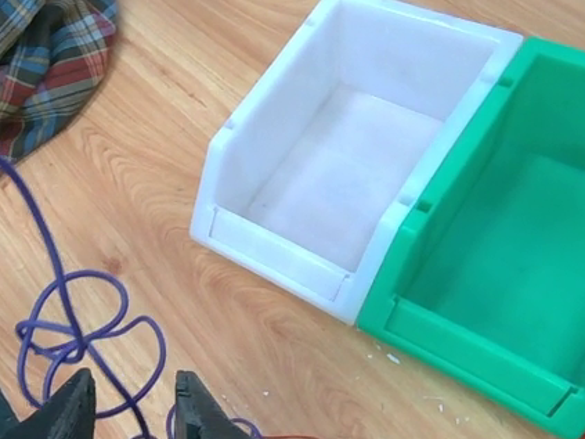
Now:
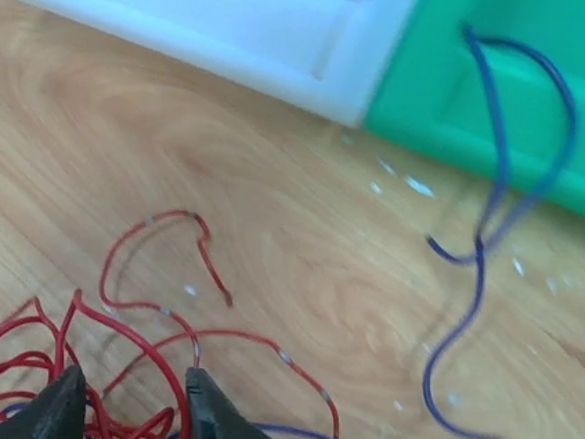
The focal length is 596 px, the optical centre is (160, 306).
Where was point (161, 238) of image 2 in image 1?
[254, 364]
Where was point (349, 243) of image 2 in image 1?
[350, 381]
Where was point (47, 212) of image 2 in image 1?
[201, 344]
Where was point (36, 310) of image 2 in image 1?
hidden
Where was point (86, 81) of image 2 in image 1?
[230, 282]
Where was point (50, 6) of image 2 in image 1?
[217, 251]
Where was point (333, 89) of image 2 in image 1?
[339, 307]
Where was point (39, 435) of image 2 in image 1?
on the gripper
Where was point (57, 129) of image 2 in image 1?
[212, 304]
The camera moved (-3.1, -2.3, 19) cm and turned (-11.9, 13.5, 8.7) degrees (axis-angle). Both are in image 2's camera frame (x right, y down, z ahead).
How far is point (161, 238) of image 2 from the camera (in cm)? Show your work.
Match in image 1: (254, 364)
Lens distortion: small
Corrected for the turn = (254, 364) rotated by (11.9, -13.5, -8.7) degrees = (111, 236)
Disparity in x = 111 − 161 = -50 px
Pixels from centre = 111 − 160 = -49 px
Depth = (focal length × move right − pixels from centre × move ahead) ÷ disparity = (596 × (-3.1) − (-49) × 19) ÷ (-50) = (-1847.6 − (-931)) ÷ (-50) = -916.6 ÷ (-50) = 18.3 cm
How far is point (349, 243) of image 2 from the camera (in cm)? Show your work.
Match in image 1: (350, 381)
Lens distortion: small
Corrected for the turn = (350, 381) rotated by (11.9, -13.5, -8.7) degrees = (203, 238)
Disparity in x = 203 − 349 = -146 px
Pixels from centre = 203 − 160 = 43 px
Depth = (focal length × move right − pixels from centre × move ahead) ÷ disparity = (596 × (-3.1) − 43 × 19) ÷ (-146) = (-1847.6 − 817) ÷ (-146) = -2664.6 ÷ (-146) = 18.3 cm
